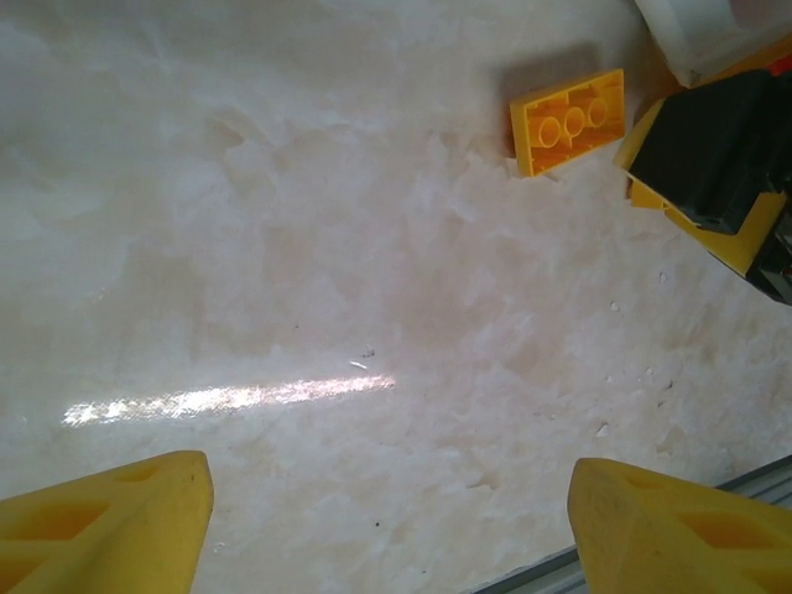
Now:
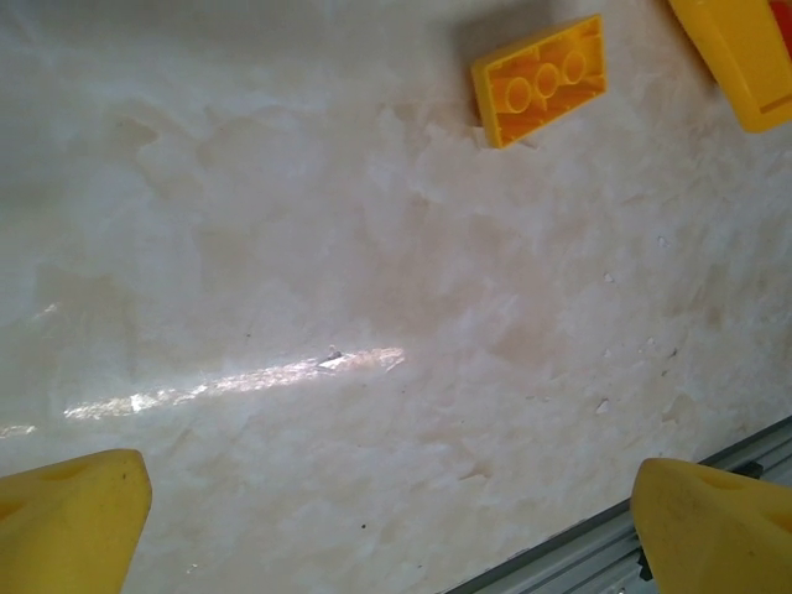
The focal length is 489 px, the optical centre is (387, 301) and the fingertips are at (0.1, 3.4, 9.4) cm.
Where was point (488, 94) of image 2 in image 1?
[525, 129]
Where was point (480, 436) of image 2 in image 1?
[490, 446]
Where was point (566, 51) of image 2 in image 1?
[591, 98]
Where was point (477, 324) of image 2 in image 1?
[495, 338]
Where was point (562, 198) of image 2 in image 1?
[577, 229]
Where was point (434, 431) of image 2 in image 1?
[449, 437]
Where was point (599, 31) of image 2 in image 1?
[620, 83]
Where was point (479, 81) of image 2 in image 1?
[517, 117]
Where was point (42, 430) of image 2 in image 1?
[111, 403]
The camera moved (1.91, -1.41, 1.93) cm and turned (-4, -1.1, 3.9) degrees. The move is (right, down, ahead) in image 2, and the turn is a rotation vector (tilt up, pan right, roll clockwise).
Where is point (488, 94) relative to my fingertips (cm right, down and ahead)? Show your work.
In image 1: (525, 129)
Lens distortion: small
With the camera's turn undone = (525, 129) rotated by (4, 1.1, -3.9) degrees = (526, 79)
Shift in x = 526 − 488 = 38 px
Pixels from centre = 526 − 387 = 139 px
Depth = (focal length × move right − pixels from centre × move ahead) ÷ shift = (489 × 1.91 − 139 × 1.93) ÷ 38 = (933.99 − 268.27) ÷ 38 = 665.72 ÷ 38 = 17.5 cm
Right of the camera = (x − centre x) × depth ÷ focal length = (488 − 387) × 17.5 ÷ 489 = 3.6 cm
Down from the camera = (y − centre y) × depth ÷ focal length = (94 − 301) × 17.5 ÷ 489 = -7.4 cm
From the fingertips = (right, down, depth) − fingertips = (3.6, -7.4, 17.5) − (0.1, 3.4, 9.4) = (3.5, -10.8, 8.1) cm
Is that point where the fingertips would close? no
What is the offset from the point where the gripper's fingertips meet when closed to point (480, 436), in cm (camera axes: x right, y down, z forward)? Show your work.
In image 1: (490, 446)
Lens distortion: small
With the camera's turn undone = (490, 446) rotated by (4, 1.1, -3.9) degrees = (506, 403)
Shift in y = 403 − 436 = -33 px
Pixels from centre = 403 − 301 = 102 px
Depth = (focal length × move down − pixels from centre × move ahead) ÷ shift = (489 × (-1.41) − 102 × 1.93) ÷ (-33) = (-689.49 − 196.86) ÷ (-33) = -886.35 ÷ (-33) = 26.9 cm
Right of the camera = (x − centre x) × depth ÷ focal length = (480 − 387) × 26.9 ÷ 489 = 5.1 cm
Down from the camera = (y − centre y) × depth ÷ focal length = (436 − 301) × 26.9 ÷ 489 = 7.4 cm
From the fingertips = (right, down, depth) − fingertips = (5.1, 7.4, 26.9) − (0.1, 3.4, 9.4) = (5.0, 4.0, 17.5) cm
Is that point where the fingertips would close? no
